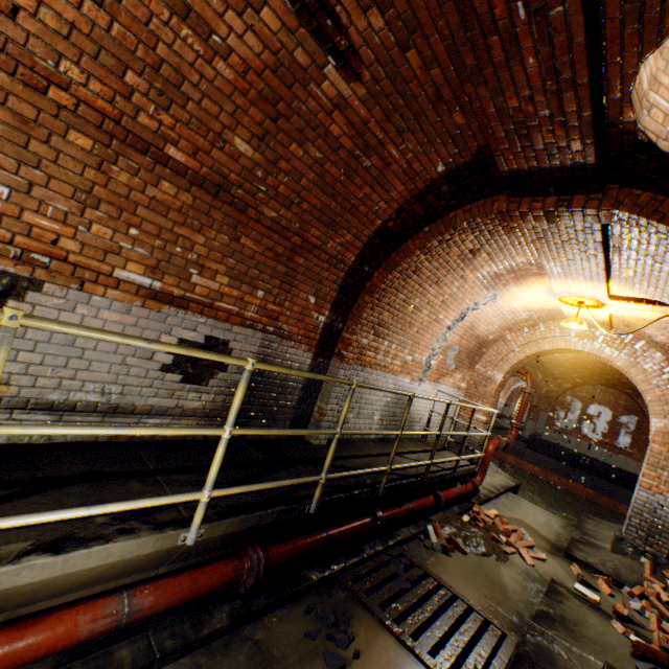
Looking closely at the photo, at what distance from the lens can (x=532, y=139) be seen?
114 inches

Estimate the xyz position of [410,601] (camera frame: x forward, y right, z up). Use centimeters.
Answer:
(377, 85, -301)

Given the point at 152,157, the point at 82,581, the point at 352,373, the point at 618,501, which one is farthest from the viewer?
the point at 618,501

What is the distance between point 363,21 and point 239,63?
934mm

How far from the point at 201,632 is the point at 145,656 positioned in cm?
40

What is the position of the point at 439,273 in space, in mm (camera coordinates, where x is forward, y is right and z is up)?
(5594, 1757, 1023)

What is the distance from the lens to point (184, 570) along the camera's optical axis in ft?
8.32

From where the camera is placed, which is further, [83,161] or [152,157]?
[152,157]

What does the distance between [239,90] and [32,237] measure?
6.23 ft

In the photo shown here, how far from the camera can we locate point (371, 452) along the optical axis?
5.55m

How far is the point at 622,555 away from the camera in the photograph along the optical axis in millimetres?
6773

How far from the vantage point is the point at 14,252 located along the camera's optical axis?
2375 millimetres

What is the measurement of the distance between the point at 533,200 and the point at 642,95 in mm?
1249

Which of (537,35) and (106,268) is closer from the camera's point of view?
(537,35)

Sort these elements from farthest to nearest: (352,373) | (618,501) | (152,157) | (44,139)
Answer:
(618,501), (352,373), (152,157), (44,139)

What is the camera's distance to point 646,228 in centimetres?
319

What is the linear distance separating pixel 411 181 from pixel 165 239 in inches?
105

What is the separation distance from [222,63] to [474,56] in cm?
181

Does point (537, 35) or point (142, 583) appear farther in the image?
point (142, 583)

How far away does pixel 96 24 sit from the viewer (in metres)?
2.10

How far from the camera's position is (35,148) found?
228 centimetres

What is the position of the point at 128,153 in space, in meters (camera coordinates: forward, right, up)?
(2.59, -1.60, 1.40)

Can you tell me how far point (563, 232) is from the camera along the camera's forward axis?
4191 mm
